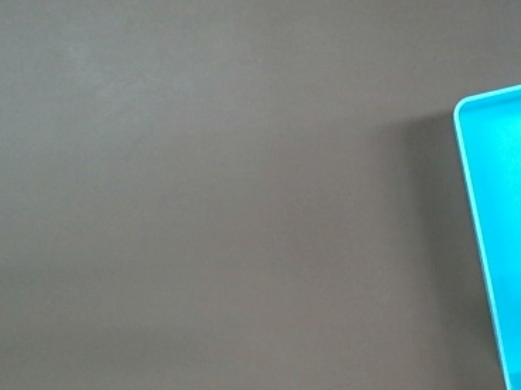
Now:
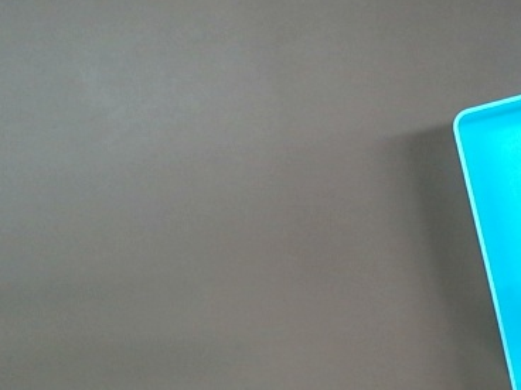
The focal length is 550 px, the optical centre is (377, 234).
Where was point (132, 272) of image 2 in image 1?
[120, 255]
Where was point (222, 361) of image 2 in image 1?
[212, 347]
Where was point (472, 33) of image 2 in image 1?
[473, 20]
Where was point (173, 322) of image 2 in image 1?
[161, 307]
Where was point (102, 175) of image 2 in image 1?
[90, 155]
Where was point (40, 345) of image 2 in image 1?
[23, 328]
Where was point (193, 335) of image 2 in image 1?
[182, 320]
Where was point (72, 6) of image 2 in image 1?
out of view
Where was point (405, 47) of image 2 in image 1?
[405, 32]
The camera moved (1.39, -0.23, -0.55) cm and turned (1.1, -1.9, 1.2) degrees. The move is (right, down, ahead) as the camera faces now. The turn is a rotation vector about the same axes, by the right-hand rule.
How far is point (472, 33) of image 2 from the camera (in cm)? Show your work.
Same point in image 1: (473, 20)
Lens distortion: small
Without the rotation = (473, 20) rotated by (-1.1, 1.9, -1.2) degrees = (487, 29)
Disparity in x = 487 − 472 = 15 px
Pixels from centre = 487 − 377 = 110 px
Depth = (focal length × move right − pixels from centre × move ahead) / disparity = (550 × 1.39 − 110 × (-0.55)) / 15 = (764.5 − (-60.5)) / 15 = 825 / 15 = 55.0 cm
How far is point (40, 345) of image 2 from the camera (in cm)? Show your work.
Same point in image 1: (23, 328)
Lens distortion: small
Without the rotation = (23, 328) rotated by (-1.1, 1.9, -1.2) degrees = (49, 344)
Disparity in x = 49 − 40 = 9 px, too small to triangulate
Depth ≈ 63.6 cm
